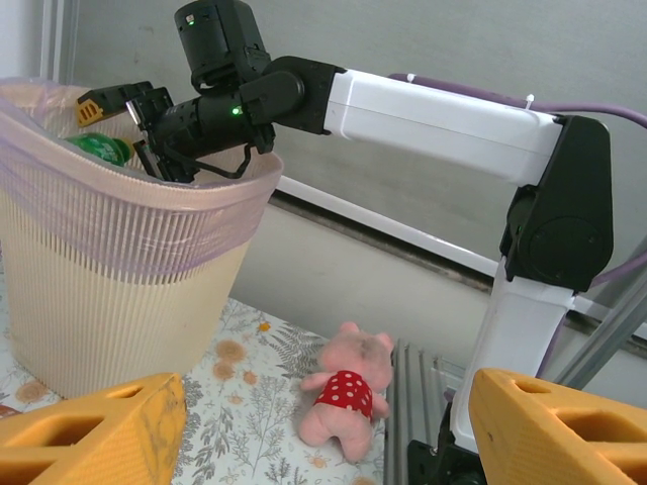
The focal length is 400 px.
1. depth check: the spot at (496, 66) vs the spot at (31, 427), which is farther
spot at (496, 66)
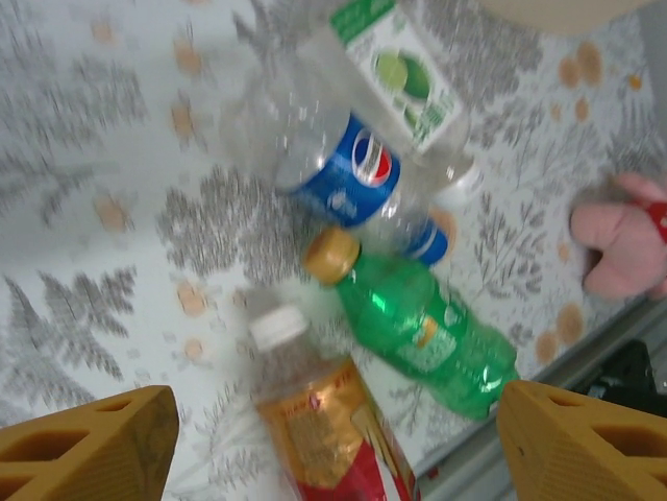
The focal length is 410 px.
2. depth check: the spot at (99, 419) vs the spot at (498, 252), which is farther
spot at (498, 252)
